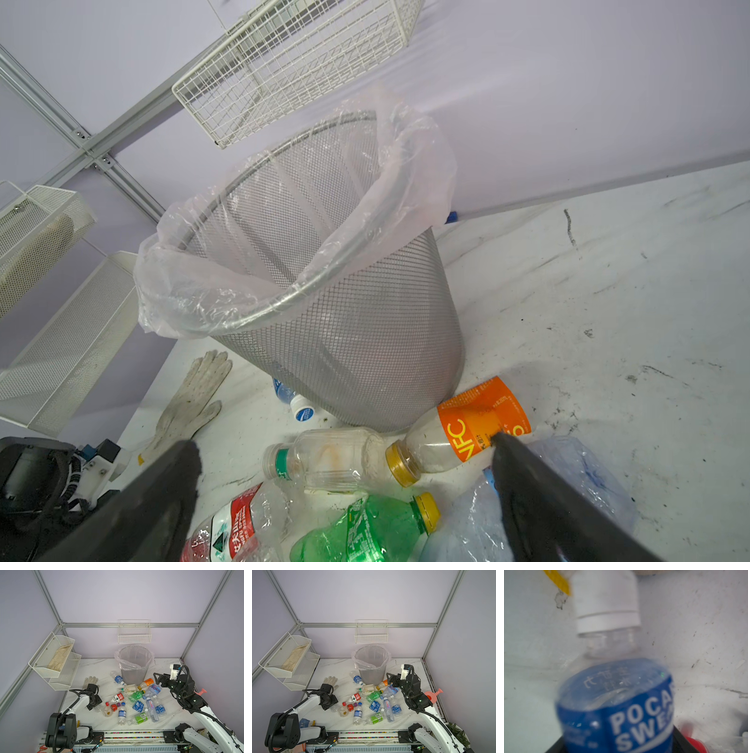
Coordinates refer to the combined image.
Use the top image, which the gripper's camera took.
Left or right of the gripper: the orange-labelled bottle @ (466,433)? Right
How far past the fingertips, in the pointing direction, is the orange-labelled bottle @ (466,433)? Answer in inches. 5.6 inches
